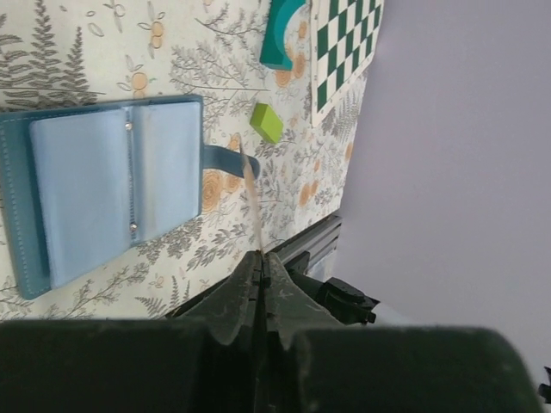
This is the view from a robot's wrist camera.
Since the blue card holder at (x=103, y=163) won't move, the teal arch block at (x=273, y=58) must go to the left in the image to meet it.
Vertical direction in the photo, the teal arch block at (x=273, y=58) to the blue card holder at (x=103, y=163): down.
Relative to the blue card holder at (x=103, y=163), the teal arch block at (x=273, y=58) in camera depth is farther.
